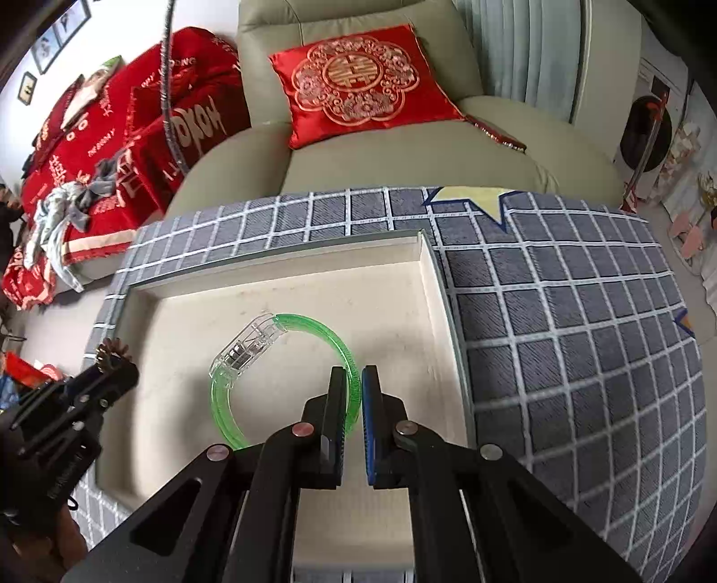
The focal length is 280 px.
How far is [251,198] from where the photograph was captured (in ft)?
1.438

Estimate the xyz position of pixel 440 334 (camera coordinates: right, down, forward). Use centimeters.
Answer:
(5.8, 1.8, 17.1)

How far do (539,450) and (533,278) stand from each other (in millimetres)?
135

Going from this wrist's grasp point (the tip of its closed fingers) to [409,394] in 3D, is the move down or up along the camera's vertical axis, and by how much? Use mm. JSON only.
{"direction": "down", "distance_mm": 20}

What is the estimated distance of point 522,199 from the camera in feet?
0.763

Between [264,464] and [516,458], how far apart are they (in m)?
0.158

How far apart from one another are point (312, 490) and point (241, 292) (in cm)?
16.7

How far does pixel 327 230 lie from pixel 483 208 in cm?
15.5

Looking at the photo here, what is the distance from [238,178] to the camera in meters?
0.459

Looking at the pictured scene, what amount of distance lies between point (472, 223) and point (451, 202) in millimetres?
33

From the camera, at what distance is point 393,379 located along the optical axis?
0.173 m

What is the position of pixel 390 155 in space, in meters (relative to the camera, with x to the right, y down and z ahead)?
(0.073, -0.280, 0.456)

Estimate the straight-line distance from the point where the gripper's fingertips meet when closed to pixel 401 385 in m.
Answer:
0.053

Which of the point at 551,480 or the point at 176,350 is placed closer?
the point at 551,480

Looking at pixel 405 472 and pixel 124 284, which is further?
pixel 124 284

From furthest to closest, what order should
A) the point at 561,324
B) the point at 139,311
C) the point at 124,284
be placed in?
the point at 124,284 → the point at 139,311 → the point at 561,324

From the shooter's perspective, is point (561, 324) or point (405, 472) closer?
point (405, 472)

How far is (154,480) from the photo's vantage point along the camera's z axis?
0.500ft

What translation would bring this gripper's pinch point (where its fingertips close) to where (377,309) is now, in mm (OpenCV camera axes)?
(18, -34, 70)

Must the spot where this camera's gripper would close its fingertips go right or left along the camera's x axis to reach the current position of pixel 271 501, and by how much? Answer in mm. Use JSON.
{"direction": "left", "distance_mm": 19}

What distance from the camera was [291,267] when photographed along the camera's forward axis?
0.215 meters

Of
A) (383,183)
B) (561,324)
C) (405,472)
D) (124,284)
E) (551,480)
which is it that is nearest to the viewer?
(405,472)

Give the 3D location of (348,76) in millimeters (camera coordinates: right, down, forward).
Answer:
(-6, -540, 484)

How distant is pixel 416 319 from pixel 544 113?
2.334ft

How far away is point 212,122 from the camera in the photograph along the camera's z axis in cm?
74.5

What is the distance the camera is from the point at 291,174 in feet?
1.678

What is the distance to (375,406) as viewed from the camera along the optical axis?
0.299ft
